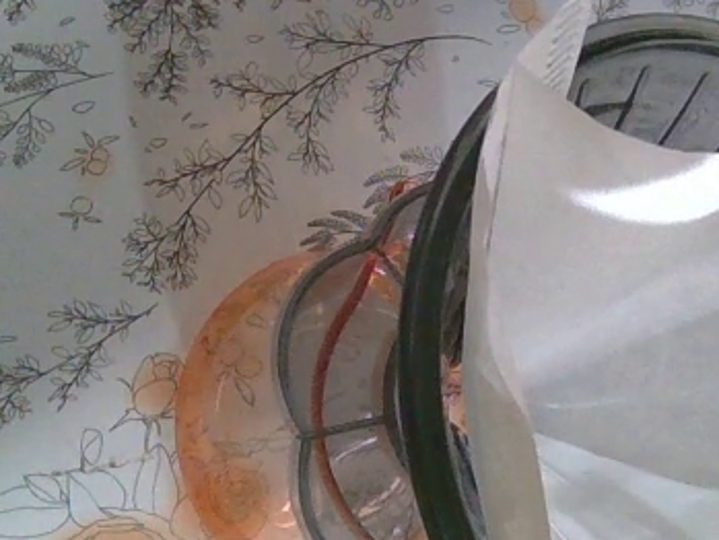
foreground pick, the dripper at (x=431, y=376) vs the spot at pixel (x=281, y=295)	the dripper at (x=431, y=376)
